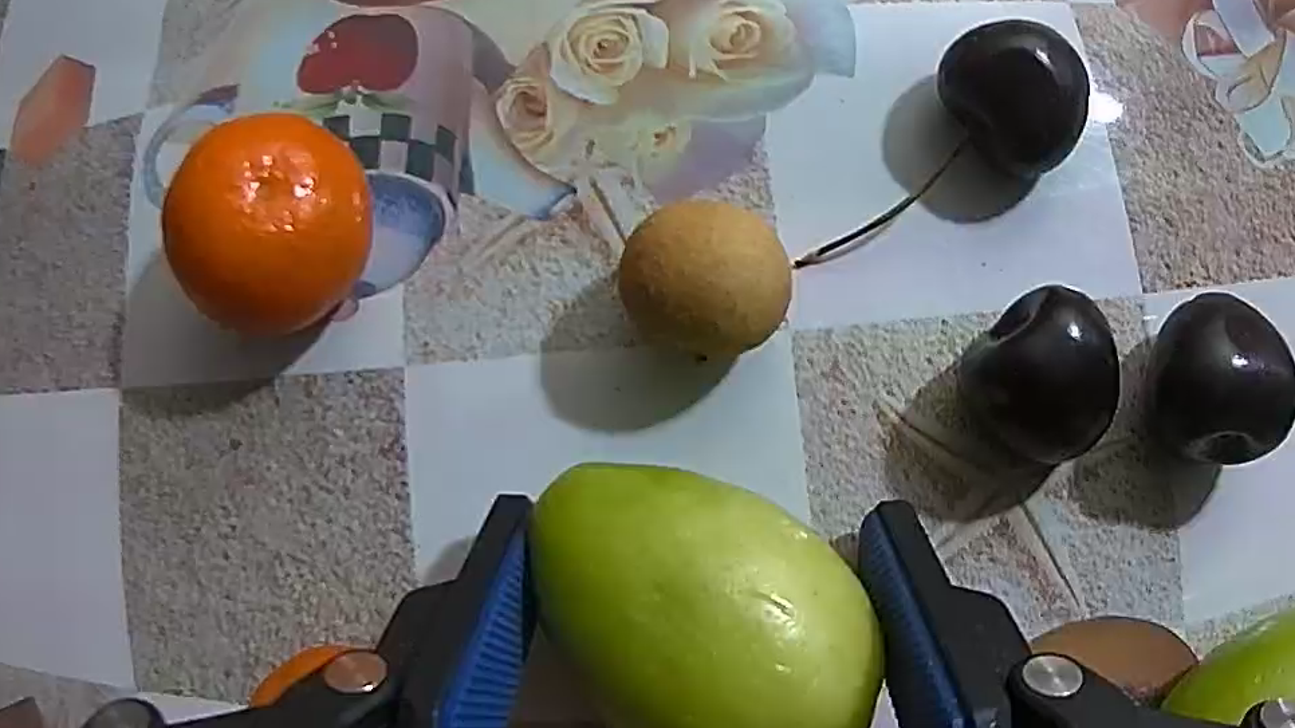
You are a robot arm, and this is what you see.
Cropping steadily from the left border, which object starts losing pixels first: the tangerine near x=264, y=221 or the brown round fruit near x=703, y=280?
The tangerine
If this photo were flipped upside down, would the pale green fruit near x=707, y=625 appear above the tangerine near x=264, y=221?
Yes
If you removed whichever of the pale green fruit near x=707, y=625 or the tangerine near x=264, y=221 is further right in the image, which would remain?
The tangerine
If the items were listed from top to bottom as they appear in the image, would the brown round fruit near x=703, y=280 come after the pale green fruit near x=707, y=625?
No
